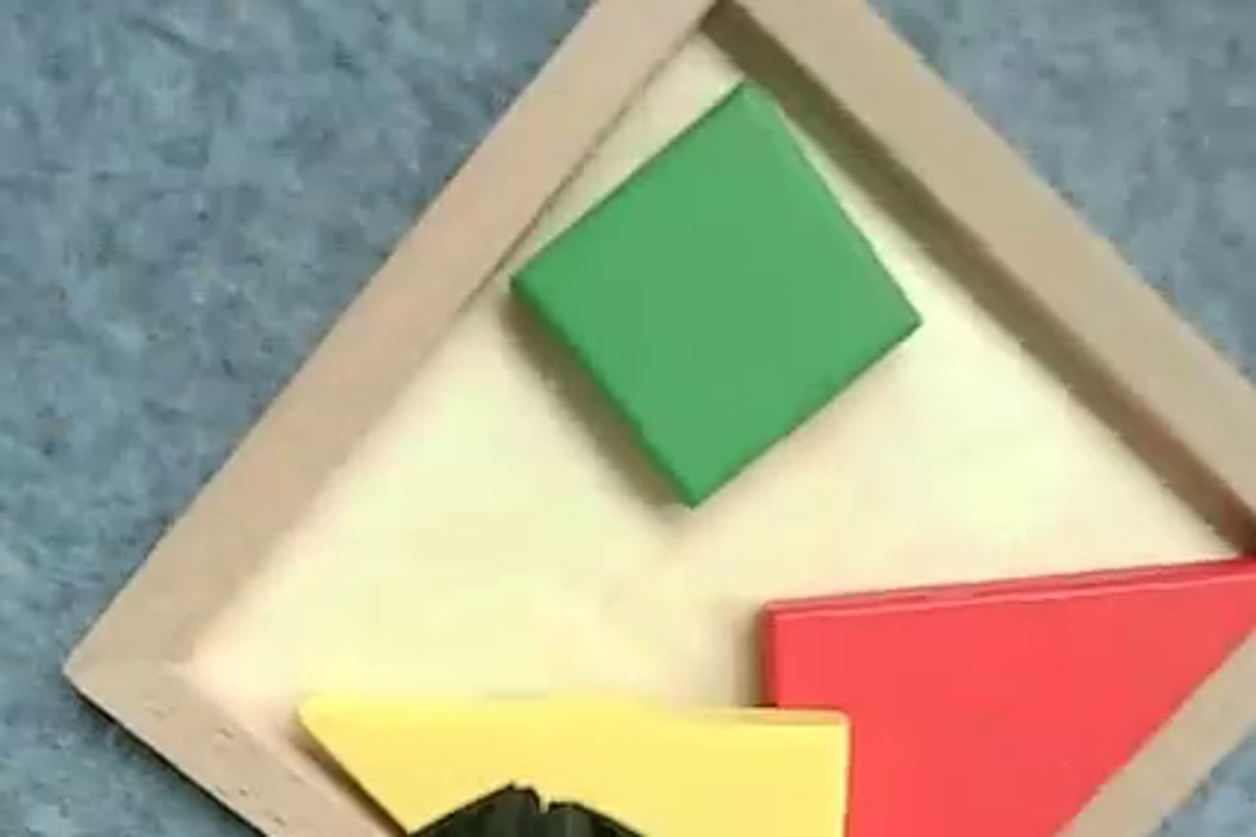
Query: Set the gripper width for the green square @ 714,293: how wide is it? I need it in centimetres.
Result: 3.5 cm.
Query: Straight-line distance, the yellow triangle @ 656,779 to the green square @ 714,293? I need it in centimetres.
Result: 5.9 cm.
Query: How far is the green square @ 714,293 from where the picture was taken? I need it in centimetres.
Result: 15.5 cm.
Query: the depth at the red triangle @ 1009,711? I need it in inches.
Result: 6.6 in.
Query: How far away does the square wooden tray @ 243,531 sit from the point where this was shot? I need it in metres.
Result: 0.166 m.
